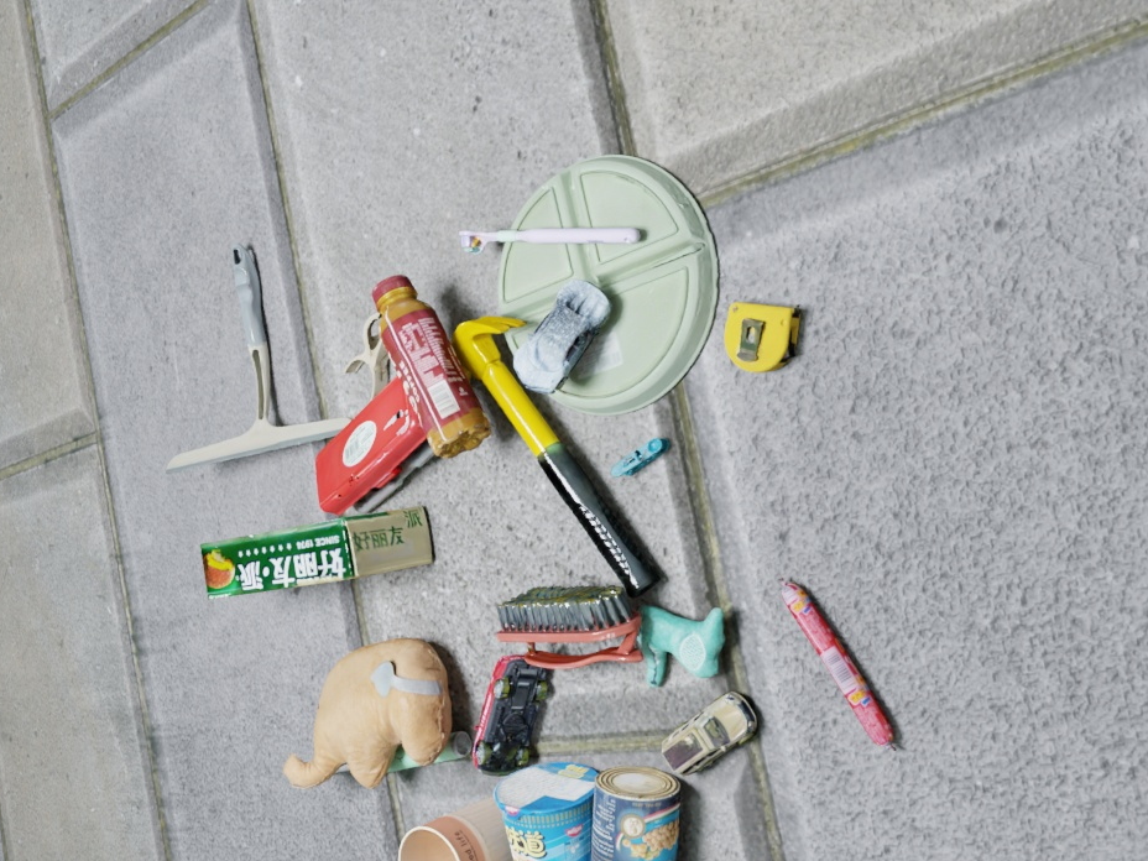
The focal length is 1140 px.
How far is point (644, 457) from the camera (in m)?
0.976
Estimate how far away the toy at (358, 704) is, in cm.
116.3
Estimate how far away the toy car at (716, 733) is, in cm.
95.0
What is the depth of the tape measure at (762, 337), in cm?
90.4
